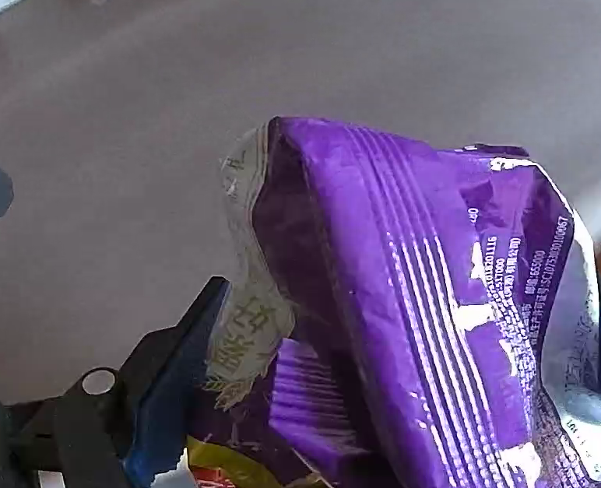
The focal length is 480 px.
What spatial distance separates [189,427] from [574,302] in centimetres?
8.1

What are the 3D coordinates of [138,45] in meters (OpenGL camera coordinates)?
(-0.111, 0.121, -0.280)

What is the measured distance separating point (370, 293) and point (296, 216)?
0.76 inches

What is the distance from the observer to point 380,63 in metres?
0.229

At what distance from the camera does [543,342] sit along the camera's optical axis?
8.3 centimetres

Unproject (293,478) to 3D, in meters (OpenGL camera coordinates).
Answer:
(-0.003, -0.042, -0.080)

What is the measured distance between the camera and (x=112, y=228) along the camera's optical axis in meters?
0.212

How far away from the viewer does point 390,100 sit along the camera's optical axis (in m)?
0.215

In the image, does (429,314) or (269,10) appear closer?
(429,314)

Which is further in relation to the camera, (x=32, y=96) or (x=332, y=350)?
(x=32, y=96)

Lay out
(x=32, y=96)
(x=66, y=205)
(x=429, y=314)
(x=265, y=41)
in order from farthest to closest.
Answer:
(x=32, y=96)
(x=265, y=41)
(x=66, y=205)
(x=429, y=314)

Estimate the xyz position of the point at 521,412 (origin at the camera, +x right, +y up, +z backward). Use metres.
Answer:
(0.034, -0.028, -0.068)

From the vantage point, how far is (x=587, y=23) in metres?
0.218

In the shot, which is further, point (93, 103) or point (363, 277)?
point (93, 103)

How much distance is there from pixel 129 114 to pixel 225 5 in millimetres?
101

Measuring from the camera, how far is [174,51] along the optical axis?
267 millimetres

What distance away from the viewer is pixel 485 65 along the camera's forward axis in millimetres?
215

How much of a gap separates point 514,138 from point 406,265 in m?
0.150

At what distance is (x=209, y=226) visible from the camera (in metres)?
0.202

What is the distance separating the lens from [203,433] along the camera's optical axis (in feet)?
0.292

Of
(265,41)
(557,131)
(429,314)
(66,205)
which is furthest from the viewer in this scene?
(265,41)

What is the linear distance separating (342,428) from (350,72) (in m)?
0.195

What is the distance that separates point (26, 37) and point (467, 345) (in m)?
0.404
